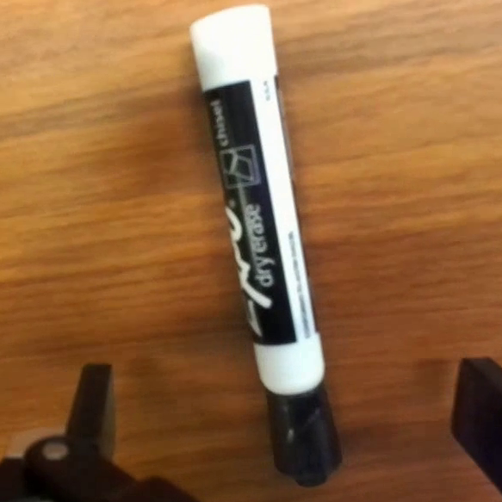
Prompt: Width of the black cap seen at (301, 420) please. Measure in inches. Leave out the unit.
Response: 0.7

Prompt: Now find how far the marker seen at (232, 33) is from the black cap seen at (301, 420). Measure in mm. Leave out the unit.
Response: 96

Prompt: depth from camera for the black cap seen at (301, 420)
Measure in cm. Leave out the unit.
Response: 16.5

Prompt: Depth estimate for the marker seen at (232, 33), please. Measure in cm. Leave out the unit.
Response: 14.0

